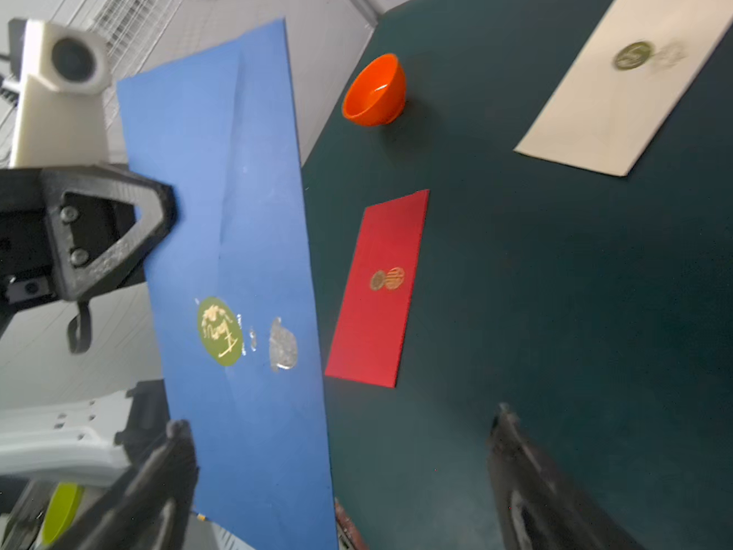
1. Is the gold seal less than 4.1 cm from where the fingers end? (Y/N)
N
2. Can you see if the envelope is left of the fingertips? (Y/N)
Y
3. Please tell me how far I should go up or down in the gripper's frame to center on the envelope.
Up: 0.8 cm
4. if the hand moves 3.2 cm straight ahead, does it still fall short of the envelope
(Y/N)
Y
